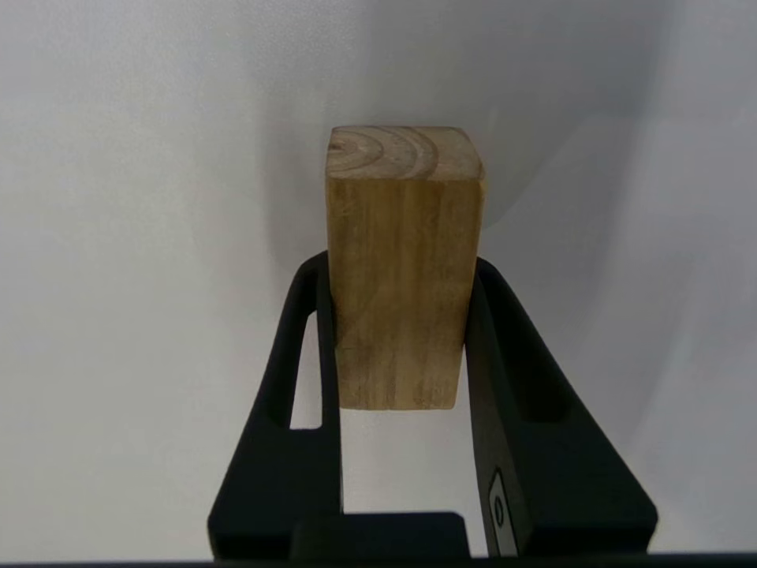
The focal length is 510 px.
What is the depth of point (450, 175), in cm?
9.2
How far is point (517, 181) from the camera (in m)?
0.123
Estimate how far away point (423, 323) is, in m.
0.108
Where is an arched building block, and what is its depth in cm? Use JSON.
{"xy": [403, 267], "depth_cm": 10.1}
